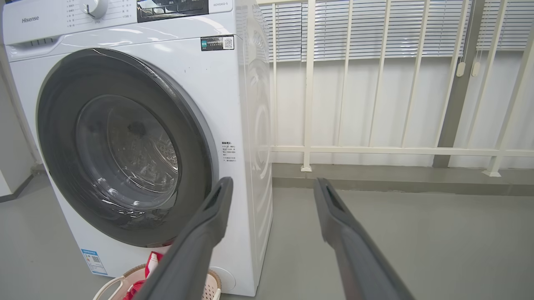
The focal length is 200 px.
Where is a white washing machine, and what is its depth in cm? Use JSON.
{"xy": [142, 71], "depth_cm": 42.6}
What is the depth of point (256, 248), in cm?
67.4
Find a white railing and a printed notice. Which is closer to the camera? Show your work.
White railing: at (436, 151), depth ≈ 137.8 cm
Printed notice: at (228, 148), depth ≈ 50.0 cm
Compare the depths: 50.0 < 137.8
Closer to the camera: printed notice
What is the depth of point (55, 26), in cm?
47.4
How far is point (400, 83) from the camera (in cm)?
133.8
